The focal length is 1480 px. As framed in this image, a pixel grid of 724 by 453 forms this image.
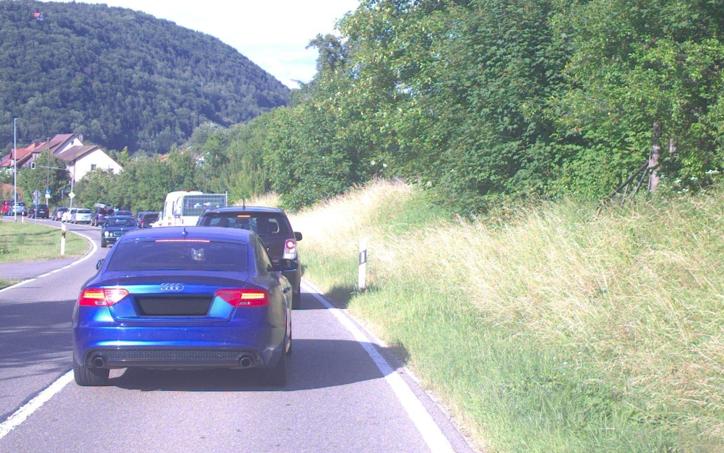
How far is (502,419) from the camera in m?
10.2

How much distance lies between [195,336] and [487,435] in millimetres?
2866

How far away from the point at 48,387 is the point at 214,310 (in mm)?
1833

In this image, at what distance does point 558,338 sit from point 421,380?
2.12 meters

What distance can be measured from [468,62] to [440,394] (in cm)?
2404

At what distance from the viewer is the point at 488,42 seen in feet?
113

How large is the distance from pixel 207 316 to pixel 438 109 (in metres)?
26.3

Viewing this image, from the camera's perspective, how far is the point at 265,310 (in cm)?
1203

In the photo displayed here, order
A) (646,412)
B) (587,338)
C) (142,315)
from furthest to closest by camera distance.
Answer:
(587,338), (142,315), (646,412)

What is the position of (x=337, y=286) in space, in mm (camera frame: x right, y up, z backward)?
(-476, -1161, -29100)

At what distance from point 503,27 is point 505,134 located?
498 centimetres

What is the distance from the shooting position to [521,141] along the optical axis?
3484cm

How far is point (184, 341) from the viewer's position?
38.7ft

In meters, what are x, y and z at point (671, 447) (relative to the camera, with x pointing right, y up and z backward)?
(1.79, -1.27, -8.58)

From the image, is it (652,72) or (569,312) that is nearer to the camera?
(569,312)

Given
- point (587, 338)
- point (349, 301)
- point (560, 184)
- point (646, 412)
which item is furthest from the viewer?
point (560, 184)

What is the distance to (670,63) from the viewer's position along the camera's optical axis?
2314 cm

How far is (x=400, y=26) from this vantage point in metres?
41.9

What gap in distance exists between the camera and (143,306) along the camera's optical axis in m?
11.9

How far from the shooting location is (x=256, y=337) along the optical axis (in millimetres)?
11875

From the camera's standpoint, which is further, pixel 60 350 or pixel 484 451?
pixel 60 350

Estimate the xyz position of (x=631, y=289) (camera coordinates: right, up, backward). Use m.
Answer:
(3.06, -0.72, -16.81)

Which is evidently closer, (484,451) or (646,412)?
(484,451)
